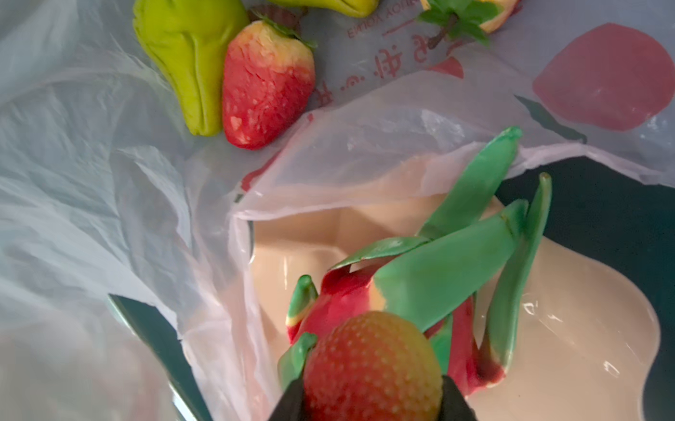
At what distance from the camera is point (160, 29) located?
0.21 m

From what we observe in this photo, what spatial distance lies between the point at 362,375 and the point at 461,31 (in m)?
0.18

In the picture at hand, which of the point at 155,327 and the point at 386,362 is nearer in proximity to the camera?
the point at 386,362

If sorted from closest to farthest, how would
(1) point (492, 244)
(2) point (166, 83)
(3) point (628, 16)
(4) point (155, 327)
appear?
1. (1) point (492, 244)
2. (3) point (628, 16)
3. (2) point (166, 83)
4. (4) point (155, 327)

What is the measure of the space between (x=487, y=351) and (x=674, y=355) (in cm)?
11.9

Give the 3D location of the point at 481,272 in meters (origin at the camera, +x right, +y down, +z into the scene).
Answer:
(0.062, 0.025, 0.134)

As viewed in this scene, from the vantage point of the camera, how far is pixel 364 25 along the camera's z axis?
0.704ft

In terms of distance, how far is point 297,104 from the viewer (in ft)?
0.69

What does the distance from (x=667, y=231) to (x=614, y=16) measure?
0.384 feet

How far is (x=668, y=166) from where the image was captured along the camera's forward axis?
0.17 m

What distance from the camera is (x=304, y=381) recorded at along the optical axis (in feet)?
0.28

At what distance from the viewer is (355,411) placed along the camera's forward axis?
7.5cm

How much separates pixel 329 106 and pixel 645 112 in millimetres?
187

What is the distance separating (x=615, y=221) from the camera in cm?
17.6

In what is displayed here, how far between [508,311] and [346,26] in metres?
0.19

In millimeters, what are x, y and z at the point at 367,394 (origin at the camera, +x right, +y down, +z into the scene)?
(8, 41, 76)

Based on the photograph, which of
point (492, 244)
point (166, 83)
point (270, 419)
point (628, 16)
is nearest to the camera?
point (270, 419)

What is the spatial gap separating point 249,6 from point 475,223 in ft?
0.71

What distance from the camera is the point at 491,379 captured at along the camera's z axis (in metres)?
0.16

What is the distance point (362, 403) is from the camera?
0.07m

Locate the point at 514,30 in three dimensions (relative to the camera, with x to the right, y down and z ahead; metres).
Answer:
(0.105, -0.099, 0.183)

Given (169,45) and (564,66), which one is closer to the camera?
(564,66)

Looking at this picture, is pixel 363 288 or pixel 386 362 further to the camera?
pixel 363 288
